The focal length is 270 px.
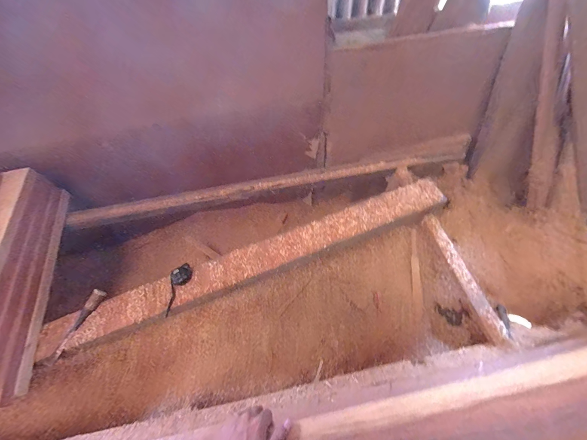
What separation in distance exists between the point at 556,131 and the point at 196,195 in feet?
5.056

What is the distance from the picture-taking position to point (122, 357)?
43.22 inches

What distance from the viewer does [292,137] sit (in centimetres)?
132.3

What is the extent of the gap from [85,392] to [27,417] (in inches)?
8.11

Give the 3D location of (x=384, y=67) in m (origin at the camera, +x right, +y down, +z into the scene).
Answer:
(0.402, -0.673, 1.202)

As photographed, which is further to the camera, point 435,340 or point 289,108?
point 289,108

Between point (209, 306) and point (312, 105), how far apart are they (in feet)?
3.160

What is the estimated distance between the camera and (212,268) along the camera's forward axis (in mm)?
930

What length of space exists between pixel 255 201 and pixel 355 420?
1.154 meters

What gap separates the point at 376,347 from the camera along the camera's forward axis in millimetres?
1101

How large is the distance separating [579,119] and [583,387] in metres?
1.097

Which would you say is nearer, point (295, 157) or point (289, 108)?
point (289, 108)

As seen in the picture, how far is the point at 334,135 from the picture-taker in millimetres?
1360

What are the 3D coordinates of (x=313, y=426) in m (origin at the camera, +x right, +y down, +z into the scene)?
(0.036, 0.367, 0.485)

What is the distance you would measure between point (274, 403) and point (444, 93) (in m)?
1.435

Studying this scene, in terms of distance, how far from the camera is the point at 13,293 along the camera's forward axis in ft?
2.920

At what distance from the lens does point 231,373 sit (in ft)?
3.086

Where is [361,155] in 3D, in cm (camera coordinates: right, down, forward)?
(35.7, -34.1, 143.9)

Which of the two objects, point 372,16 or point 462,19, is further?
point 372,16

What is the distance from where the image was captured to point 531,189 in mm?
1270

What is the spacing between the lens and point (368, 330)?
1160 millimetres
